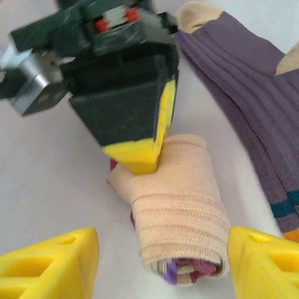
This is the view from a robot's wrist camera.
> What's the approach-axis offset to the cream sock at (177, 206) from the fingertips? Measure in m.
0.042 meters
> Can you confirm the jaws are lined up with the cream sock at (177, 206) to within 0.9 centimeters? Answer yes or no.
No
